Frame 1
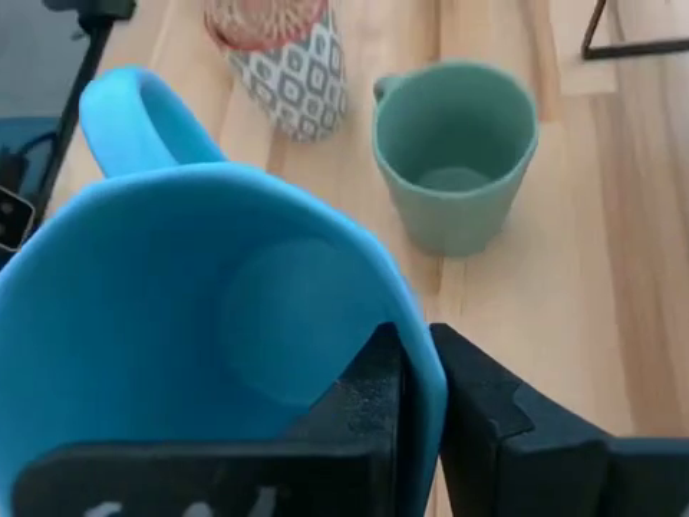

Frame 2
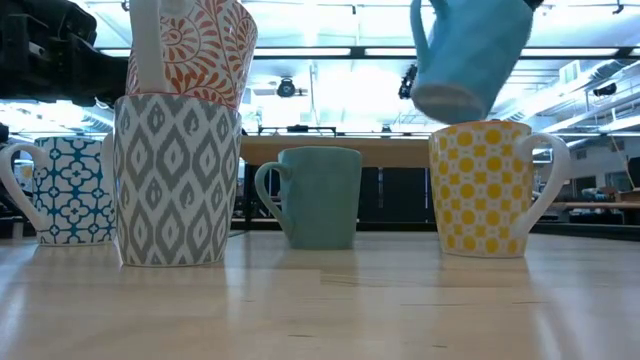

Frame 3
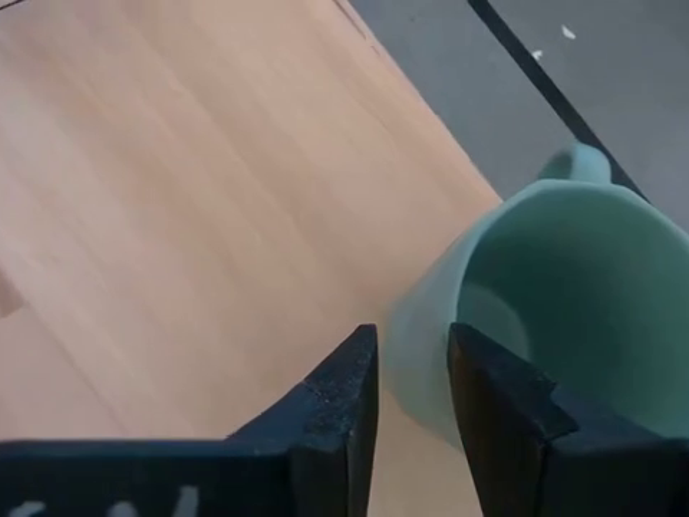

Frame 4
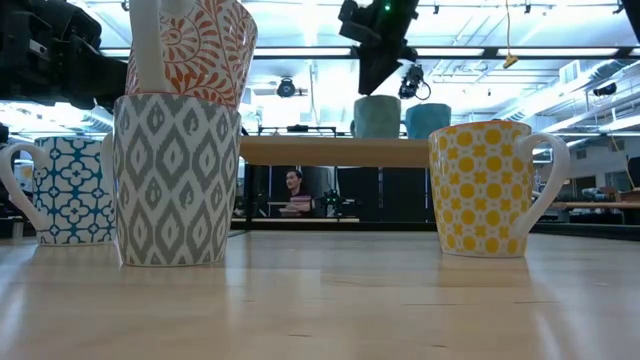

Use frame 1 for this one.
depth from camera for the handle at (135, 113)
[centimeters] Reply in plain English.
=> The distance between the lens and the handle at (135, 113) is 10.9 centimeters.
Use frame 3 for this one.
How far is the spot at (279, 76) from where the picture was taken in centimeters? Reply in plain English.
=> Measured from the camera, the spot at (279, 76) is 22.8 centimeters away.
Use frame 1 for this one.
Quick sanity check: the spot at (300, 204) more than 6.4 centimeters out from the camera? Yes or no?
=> Yes
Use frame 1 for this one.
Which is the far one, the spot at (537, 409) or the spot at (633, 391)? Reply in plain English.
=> Of the spot at (537, 409) and the spot at (633, 391), the one sitting further away is the spot at (633, 391).
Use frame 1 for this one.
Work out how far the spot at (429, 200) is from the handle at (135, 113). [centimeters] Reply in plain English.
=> The Euclidean distance from the spot at (429, 200) to the handle at (135, 113) measures 16.7 centimeters.
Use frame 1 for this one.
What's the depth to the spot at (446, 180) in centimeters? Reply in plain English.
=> From the lens, the spot at (446, 180) is about 33.7 centimeters away.
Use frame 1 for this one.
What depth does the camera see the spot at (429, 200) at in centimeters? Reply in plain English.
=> The distance from the camera to the spot at (429, 200) comes out to 24.7 centimeters.
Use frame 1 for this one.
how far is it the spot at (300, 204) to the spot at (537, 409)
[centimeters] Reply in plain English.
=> The Euclidean distance from the spot at (300, 204) to the spot at (537, 409) measures 5.3 centimeters.
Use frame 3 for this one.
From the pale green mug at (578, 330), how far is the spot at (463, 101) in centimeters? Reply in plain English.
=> The pale green mug at (578, 330) and the spot at (463, 101) are 106.6 centimeters apart.
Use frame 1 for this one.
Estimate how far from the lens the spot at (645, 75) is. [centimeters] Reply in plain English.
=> The distance between the lens and the spot at (645, 75) is 34.5 centimeters.
